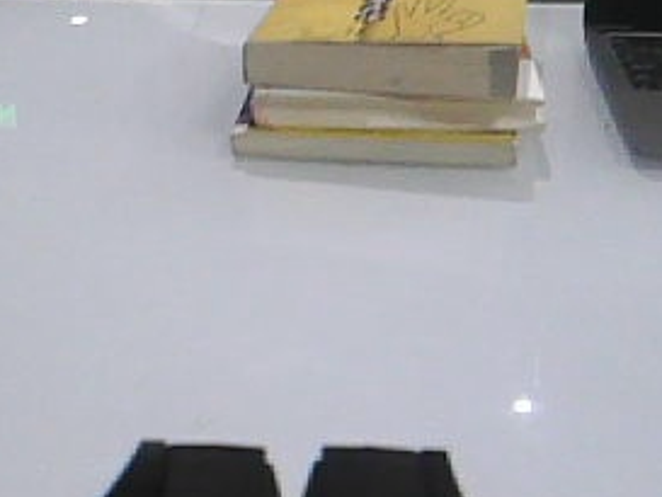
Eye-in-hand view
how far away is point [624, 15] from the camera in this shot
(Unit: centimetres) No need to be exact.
Estimated at 81cm.
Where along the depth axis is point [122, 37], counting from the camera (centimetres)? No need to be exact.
About 83cm.
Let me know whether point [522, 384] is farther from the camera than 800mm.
no
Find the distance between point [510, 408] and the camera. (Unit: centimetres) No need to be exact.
44cm from the camera.
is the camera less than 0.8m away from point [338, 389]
yes
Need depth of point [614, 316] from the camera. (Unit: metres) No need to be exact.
Approximately 0.50m.
